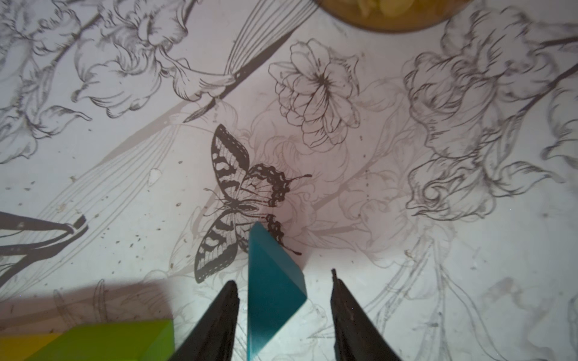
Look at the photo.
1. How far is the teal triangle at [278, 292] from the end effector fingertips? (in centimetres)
0.4 centimetres
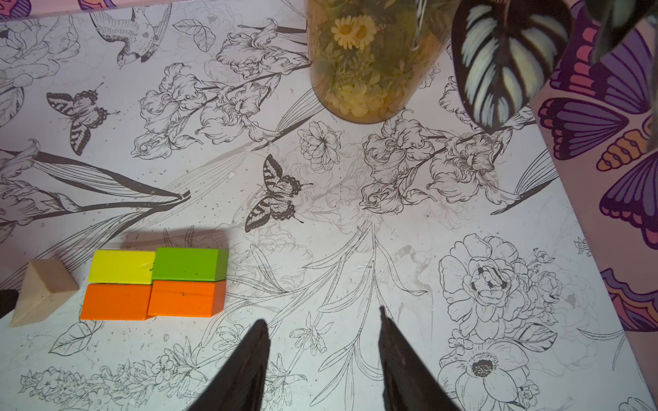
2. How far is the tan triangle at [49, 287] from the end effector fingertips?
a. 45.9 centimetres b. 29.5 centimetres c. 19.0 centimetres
b
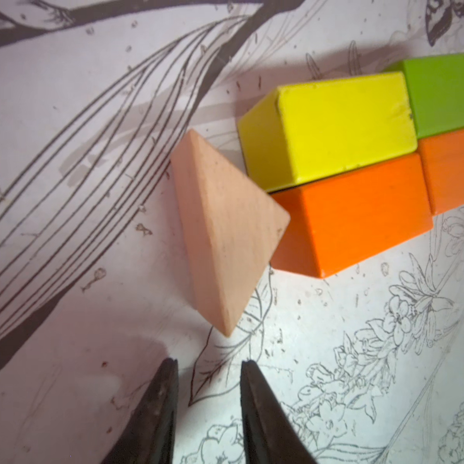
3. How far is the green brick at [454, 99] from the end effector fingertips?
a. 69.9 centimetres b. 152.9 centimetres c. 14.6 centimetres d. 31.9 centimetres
c
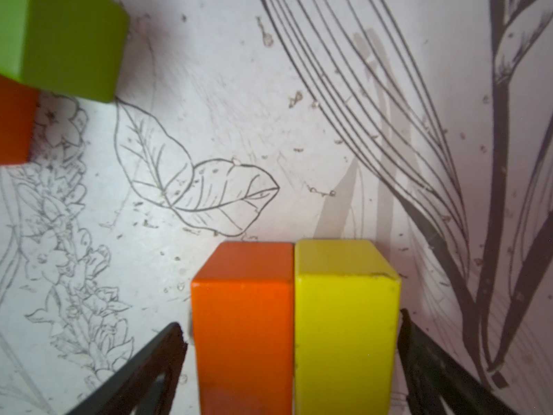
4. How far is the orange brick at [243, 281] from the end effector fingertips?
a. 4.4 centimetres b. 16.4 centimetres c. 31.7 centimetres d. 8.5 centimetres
a
